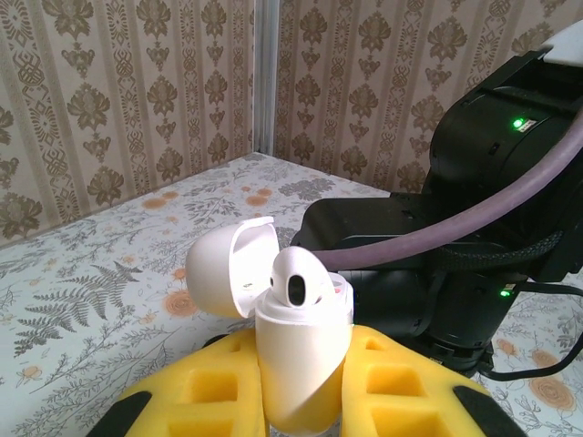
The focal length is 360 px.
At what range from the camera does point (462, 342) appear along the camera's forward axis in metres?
0.19

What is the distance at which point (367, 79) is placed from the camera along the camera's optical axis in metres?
0.74

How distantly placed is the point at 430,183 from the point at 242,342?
0.537 ft

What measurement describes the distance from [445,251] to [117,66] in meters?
0.61

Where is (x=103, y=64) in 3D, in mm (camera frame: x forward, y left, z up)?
(557, 303, 246)

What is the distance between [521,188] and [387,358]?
0.08 meters

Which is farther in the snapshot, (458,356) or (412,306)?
(458,356)

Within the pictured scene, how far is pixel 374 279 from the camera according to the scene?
15.9 centimetres

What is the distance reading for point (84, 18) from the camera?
513 mm

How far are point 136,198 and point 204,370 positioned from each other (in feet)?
2.08

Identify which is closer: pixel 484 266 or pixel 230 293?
pixel 230 293

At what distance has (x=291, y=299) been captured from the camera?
0.07 m

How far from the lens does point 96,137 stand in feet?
1.92

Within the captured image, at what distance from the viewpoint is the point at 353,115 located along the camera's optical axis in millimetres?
791

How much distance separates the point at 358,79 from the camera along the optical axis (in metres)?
0.75

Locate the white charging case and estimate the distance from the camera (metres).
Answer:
[301,350], 0.068 metres

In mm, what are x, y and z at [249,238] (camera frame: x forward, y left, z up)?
(88, 11, -5)

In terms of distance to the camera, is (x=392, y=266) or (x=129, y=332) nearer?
(x=392, y=266)
